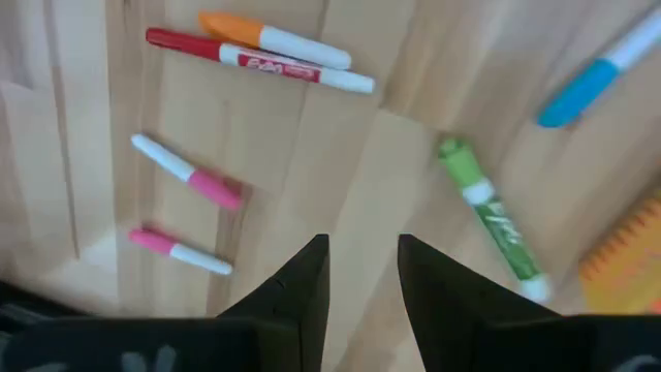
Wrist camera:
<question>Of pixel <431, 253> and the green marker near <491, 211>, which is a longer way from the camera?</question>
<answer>green marker near <491, 211></answer>
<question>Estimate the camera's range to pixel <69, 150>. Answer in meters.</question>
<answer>0.255</answer>
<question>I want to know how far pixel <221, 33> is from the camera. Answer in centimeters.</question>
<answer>18.7</answer>
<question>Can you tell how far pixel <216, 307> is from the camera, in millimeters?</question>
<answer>298</answer>
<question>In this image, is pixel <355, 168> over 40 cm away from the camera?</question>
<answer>No.</answer>
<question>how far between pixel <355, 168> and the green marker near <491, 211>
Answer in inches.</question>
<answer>3.3</answer>
